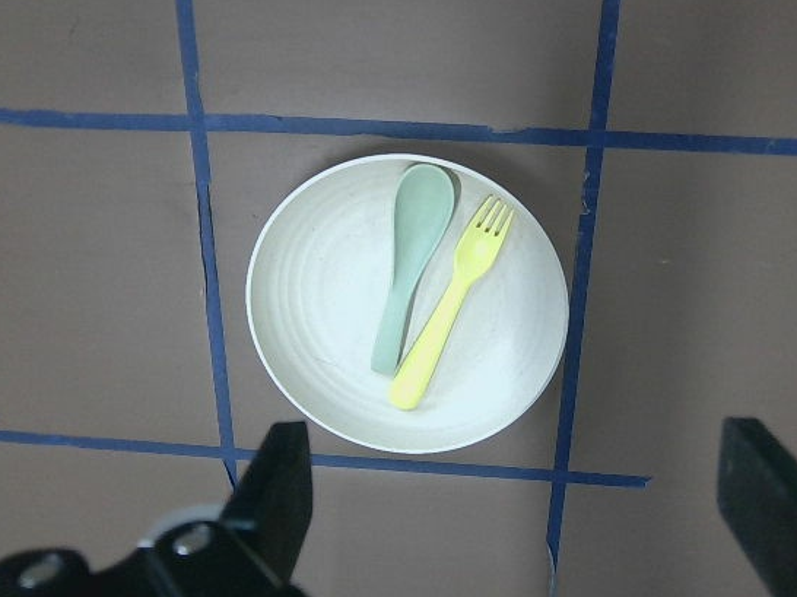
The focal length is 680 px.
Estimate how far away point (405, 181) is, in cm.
39.4
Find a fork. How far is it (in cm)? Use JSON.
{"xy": [483, 237], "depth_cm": 40.9}
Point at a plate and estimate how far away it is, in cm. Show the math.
Location: (321, 264)
Endpoints: (262, 231), (550, 375)
Size in pixels = sqrt((550 - 262)^2 + (375 - 231)^2) = 322 px
Actual size: about 19.5 cm
Distance from the camera = focal length * actual size / size in pixels = 680 * 19.5 / 322 = 41.2 cm
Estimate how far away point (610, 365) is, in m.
0.448
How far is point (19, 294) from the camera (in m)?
0.457
